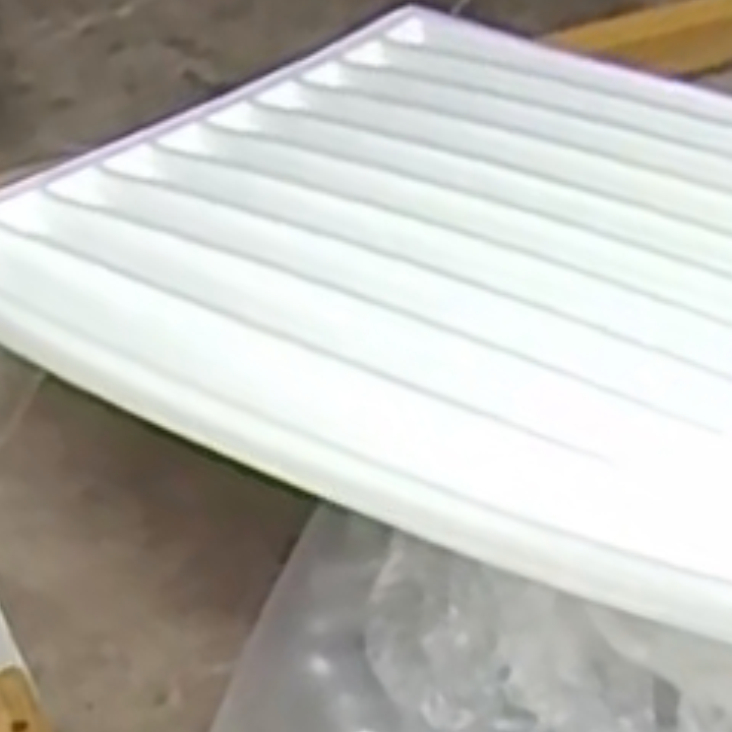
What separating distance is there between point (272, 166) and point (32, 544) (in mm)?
182

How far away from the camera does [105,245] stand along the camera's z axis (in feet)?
2.241

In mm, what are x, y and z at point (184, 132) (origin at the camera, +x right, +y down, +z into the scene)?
(-76, -98, 759)

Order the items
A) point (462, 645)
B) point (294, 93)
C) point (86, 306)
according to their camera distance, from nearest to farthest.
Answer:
point (462, 645)
point (86, 306)
point (294, 93)

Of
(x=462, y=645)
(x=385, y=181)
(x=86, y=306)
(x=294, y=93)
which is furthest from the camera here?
(x=294, y=93)

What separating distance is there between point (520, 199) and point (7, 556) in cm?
24.8

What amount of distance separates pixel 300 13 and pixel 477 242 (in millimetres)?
374

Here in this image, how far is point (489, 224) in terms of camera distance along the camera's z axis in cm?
65.7

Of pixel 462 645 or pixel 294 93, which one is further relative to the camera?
pixel 294 93

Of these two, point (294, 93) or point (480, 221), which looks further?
point (294, 93)

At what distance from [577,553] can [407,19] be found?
16.63 inches

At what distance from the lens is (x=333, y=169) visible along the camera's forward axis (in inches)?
28.51

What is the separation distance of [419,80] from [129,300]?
0.213 m

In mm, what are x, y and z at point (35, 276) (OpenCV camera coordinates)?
(-121, -32, 663)

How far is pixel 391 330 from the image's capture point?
1.979 ft

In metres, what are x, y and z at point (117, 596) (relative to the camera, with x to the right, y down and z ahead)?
(-0.094, 0.088, 0.670)

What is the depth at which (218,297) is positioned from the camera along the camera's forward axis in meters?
0.643

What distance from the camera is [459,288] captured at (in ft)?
2.035

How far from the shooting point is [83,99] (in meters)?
0.923

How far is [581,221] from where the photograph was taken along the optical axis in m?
0.656

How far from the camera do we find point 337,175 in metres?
0.721

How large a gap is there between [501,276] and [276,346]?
0.277 feet
